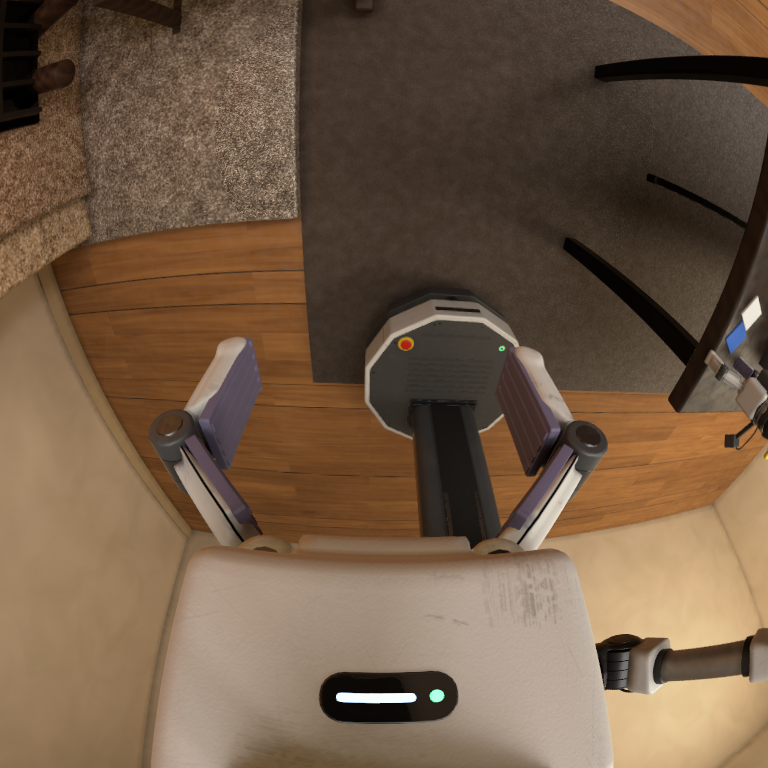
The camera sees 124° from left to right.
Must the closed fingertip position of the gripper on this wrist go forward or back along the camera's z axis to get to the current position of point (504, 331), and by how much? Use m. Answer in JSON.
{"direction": "forward", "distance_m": 0.909}

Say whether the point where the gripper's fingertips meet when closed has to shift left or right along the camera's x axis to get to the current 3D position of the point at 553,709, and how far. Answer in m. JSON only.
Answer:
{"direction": "right", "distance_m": 0.026}

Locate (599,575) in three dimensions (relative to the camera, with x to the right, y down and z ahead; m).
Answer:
(1.799, 1.599, 2.294)

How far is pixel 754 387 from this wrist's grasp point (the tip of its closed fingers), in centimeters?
61.3

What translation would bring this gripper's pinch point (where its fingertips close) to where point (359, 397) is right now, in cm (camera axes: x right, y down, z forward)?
(-10.5, 6.6, 141.2)

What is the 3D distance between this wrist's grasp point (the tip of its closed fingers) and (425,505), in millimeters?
854

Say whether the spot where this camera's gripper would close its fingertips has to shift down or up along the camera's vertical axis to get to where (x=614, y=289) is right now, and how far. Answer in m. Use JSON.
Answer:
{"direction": "up", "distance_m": 0.254}

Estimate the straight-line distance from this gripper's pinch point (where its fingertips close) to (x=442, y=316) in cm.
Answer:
91.0

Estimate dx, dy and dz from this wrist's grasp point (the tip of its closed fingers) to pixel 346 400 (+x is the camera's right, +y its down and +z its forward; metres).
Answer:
(-0.164, 0.080, 1.423)

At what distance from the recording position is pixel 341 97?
2.609 feet

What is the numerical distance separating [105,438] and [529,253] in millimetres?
2250

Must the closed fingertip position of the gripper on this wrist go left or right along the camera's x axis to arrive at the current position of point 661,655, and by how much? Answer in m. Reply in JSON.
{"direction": "right", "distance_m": 0.492}

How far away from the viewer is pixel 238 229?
1058 millimetres

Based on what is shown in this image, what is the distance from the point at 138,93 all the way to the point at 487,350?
56.03 inches

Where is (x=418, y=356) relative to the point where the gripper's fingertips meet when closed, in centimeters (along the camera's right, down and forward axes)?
(10.8, -7.8, 96.3)

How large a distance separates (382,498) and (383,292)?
1328 mm

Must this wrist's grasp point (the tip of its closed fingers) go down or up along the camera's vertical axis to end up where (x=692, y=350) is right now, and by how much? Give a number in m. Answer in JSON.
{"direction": "up", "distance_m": 0.062}

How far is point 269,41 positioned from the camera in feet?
2.05

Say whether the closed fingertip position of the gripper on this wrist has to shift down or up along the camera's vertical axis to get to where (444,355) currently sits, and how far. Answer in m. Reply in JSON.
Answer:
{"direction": "up", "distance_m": 0.082}

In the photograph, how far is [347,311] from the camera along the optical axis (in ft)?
4.17
